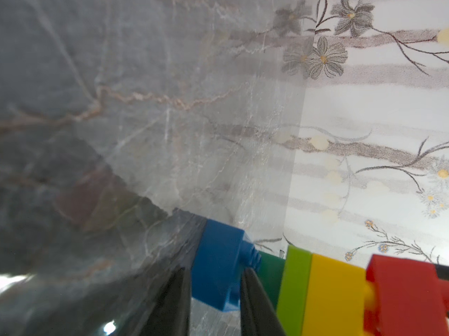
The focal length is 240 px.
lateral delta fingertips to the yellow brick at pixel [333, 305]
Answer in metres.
0.045 right
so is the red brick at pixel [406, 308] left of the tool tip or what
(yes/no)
no
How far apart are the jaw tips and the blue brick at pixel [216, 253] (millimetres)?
13
